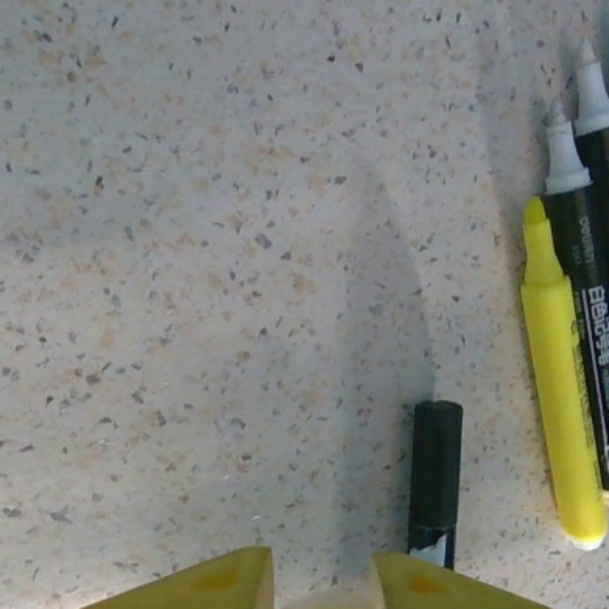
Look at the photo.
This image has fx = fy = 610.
**If a banner gradually covered the image from the bottom up, which of the white cap at (597, 112) or the black cap at (438, 427) would be hidden first?**
the black cap

**After mirroring the image left-to-right, on which side of the gripper, left or right, would the white cap at (597, 112) sit?**
left

**A person stands across from the camera looking straight at it. To that person, is the black cap at (438, 427) on the left or right side of the white cap at (597, 112)?**
right

**If y increases upward from the bottom of the image, is the y of the black cap at (438, 427) minus the y of the white cap at (597, 112) positive or negative?**
negative

